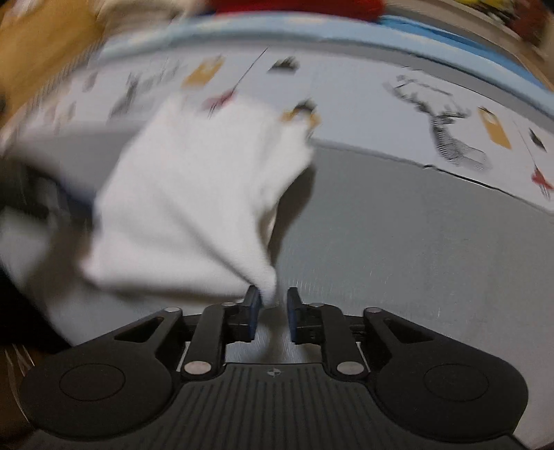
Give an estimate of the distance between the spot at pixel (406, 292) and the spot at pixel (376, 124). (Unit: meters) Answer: 0.262m.
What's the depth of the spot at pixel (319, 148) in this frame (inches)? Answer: 13.5in.
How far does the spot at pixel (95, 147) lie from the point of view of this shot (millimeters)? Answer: 408mm.
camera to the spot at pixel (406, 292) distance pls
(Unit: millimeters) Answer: 242mm.
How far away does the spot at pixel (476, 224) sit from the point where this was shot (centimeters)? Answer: 26.8cm.
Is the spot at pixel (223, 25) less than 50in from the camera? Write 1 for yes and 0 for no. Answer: 1
